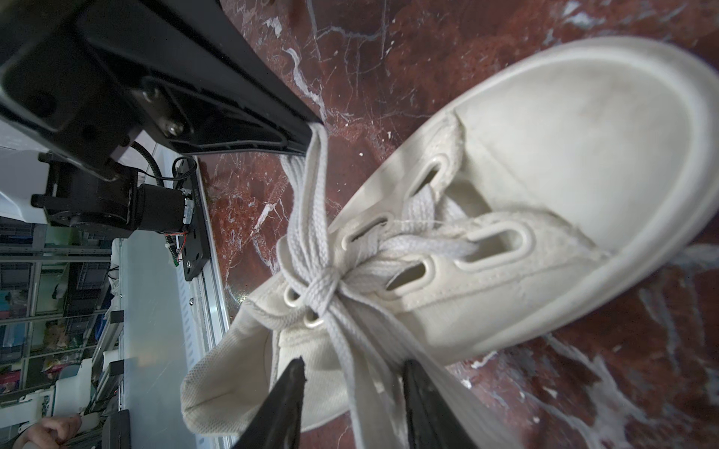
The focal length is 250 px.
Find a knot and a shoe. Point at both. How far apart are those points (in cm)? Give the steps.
Knot: pixel (318, 295), depth ≈ 8.9 cm
Shoe: pixel (563, 169), depth ≈ 7.3 cm
Offset in the image plane ≈ 8.2 cm
Depth offset = 8.9 - 7.3 = 1.6 cm
Distance = √(offset in the image plane² + depth offset²) = √(8.2² + 1.6²) = 8.4 cm
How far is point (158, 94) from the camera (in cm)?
10.5
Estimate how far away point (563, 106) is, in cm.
7.5
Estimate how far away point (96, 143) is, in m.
0.113
